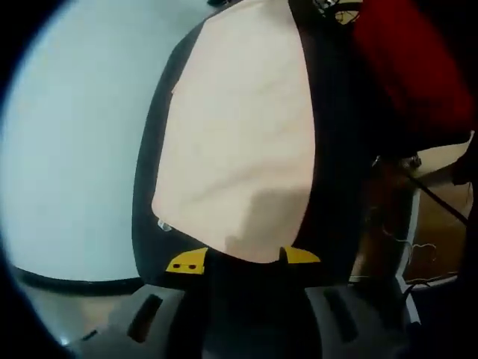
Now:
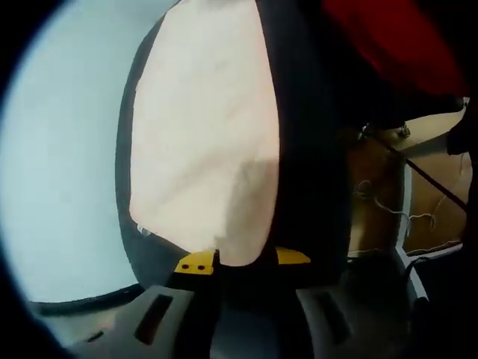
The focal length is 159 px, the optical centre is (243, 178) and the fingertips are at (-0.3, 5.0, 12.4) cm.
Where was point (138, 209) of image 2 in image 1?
[163, 206]
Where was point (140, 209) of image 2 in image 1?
[165, 206]
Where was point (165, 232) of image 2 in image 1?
[187, 228]
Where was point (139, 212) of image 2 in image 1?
[163, 208]
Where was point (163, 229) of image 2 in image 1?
[185, 225]
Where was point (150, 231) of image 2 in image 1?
[171, 226]
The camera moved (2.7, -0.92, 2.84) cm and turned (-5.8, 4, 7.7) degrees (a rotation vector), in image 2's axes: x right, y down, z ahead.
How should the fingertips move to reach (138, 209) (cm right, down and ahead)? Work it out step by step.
Match in image 1: (163, 206)
Lens distortion: too large to triangulate
Estimated depth ≈ 25.7 cm
Right of the camera ≈ -20.5 cm
Down from the camera ≈ 6.0 cm
Offset = (right, down, depth) - fingertips = (-20.5, 6.0, 25.7) - (-0.3, 5.0, 12.4) = (-20.2, 1.0, 13.3) cm
Between the fingers? no
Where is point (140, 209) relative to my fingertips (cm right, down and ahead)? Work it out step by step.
Match in image 1: (165, 206)
Lens distortion: too large to triangulate
Estimated depth ≈ 25.3 cm
Right of the camera ≈ -19.8 cm
Down from the camera ≈ 5.8 cm
Offset = (right, down, depth) - fingertips = (-19.8, 5.8, 25.3) - (-0.3, 5.0, 12.4) = (-19.5, 0.8, 12.9) cm
Between the fingers? no
